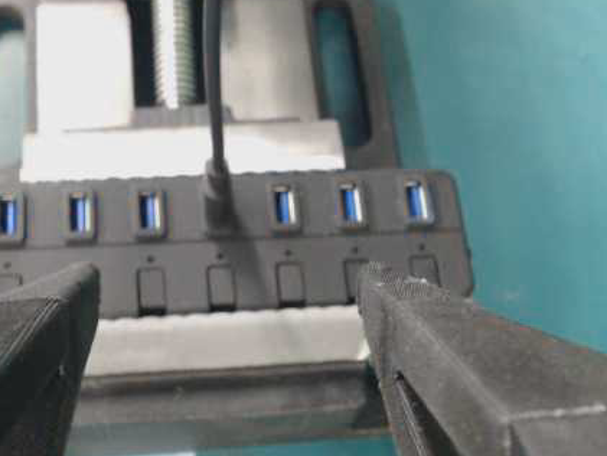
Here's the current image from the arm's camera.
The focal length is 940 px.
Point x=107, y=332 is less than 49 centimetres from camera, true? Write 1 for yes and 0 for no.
1

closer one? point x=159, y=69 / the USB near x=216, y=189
the USB near x=216, y=189

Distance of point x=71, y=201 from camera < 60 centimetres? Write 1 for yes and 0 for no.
1

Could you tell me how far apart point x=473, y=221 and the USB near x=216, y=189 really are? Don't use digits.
thirteen centimetres

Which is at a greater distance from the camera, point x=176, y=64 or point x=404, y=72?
point x=404, y=72

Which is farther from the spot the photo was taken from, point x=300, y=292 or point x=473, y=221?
point x=473, y=221

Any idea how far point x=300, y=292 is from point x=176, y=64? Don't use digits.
nine centimetres

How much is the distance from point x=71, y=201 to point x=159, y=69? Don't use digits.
six centimetres

